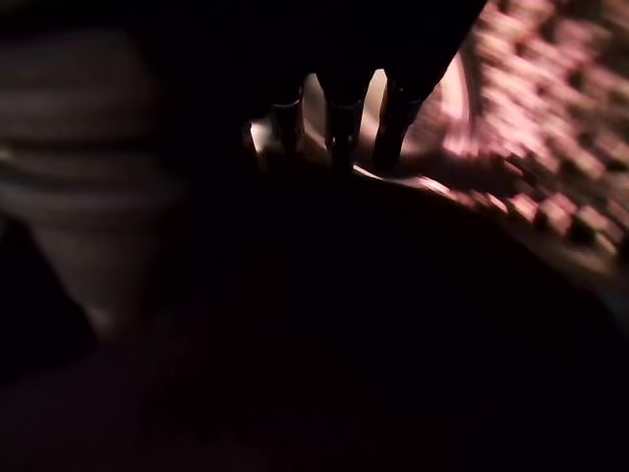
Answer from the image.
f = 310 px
which farther point x=127, y=346 vs point x=41, y=206: point x=127, y=346
point x=144, y=247 distance to camera (centimetres): 8
depth at point x=28, y=222 (centimetres): 7
point x=97, y=403 z distance from camera (centimetres): 9
point x=42, y=223 depth (centimetres): 7
sensor-to-point x=99, y=242 distance (centimetres): 8
